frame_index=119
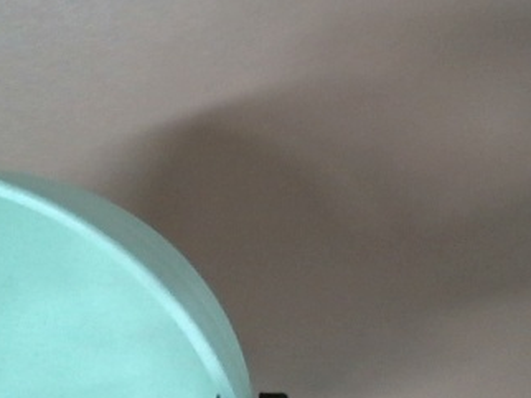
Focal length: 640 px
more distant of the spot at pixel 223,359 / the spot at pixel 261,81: spot at pixel 261,81
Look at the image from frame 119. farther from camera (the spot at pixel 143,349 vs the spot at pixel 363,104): spot at pixel 363,104
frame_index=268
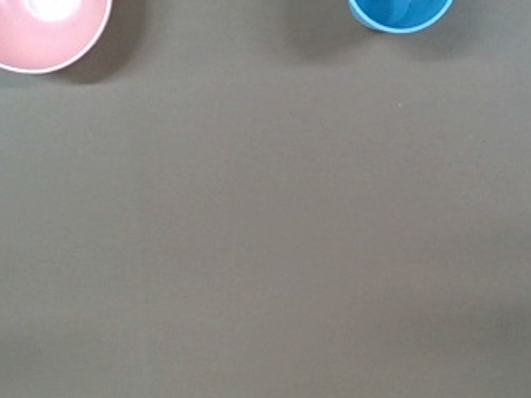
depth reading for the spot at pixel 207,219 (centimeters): 59
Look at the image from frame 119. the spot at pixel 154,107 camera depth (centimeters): 24
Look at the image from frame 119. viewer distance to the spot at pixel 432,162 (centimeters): 23
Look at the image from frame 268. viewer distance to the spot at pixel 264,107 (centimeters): 57
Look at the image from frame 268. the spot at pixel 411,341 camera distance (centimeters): 61
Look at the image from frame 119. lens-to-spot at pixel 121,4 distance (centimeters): 23
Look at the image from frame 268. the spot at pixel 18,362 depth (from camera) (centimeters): 62
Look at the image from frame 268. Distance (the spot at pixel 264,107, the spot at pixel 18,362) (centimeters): 34
